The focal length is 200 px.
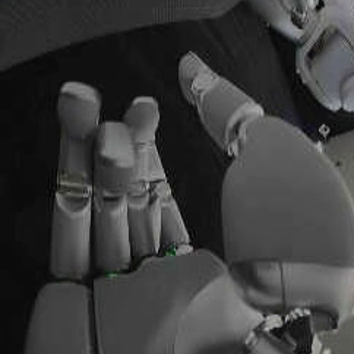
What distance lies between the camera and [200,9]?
0.486m

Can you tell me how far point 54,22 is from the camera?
198 millimetres

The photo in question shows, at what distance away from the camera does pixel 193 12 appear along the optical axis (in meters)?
0.479

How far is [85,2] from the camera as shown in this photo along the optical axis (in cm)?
20.2

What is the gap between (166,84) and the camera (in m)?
0.778

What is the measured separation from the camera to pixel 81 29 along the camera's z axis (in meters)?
0.254
